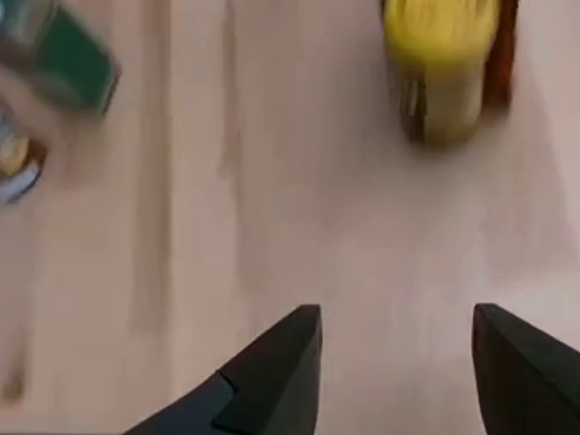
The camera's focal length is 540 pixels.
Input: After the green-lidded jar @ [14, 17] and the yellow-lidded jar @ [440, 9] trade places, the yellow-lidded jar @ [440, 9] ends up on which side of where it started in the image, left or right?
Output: left
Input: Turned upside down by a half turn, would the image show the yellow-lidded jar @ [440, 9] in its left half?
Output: yes
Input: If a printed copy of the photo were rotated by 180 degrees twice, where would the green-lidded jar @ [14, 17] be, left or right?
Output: left
